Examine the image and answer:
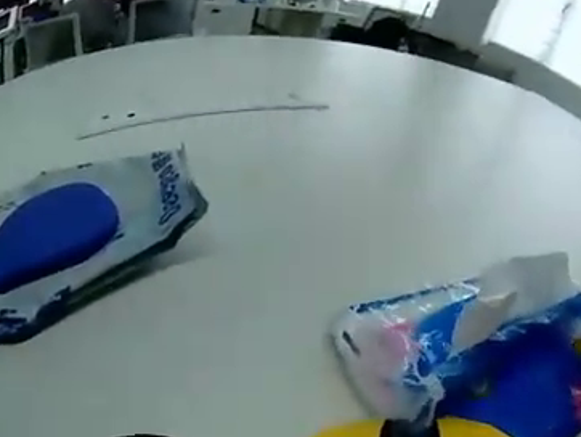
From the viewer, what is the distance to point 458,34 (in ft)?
7.801

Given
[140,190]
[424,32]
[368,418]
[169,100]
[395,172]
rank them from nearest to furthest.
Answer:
[368,418] → [140,190] → [395,172] → [169,100] → [424,32]

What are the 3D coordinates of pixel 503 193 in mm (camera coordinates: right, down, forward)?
(210, -32, 294)

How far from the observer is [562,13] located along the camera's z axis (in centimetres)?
154.3

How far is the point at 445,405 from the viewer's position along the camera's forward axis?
0.334 feet

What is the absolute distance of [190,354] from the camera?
0.138 m

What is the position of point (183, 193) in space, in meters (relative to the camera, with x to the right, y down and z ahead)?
(-0.062, -0.016, 0.188)

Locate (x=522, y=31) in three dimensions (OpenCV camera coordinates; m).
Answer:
(1.588, -1.564, 1.895)

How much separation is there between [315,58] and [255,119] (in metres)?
0.377

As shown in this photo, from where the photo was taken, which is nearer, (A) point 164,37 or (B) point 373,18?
(A) point 164,37

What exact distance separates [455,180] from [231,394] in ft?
0.887

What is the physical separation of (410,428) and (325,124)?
12.06 inches

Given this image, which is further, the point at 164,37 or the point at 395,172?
the point at 164,37

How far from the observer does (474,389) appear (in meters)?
0.106

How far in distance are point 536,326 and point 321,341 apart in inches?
4.09

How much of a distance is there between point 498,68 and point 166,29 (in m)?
2.247

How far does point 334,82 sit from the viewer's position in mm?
503

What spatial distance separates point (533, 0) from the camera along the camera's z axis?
172.7 centimetres

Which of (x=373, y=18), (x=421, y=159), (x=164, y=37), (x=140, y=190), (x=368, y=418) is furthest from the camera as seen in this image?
(x=373, y=18)

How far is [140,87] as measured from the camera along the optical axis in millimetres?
422

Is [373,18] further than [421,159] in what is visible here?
Yes

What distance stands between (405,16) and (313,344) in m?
3.451

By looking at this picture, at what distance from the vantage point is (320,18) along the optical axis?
9.248ft
